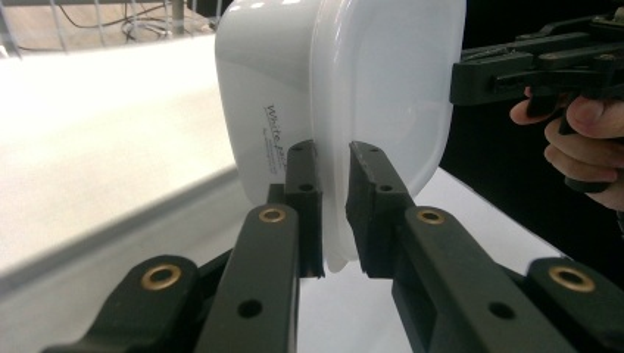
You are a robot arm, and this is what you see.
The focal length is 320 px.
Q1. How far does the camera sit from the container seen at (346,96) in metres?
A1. 0.124 meters

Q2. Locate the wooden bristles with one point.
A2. The camera can't see the wooden bristles from here.

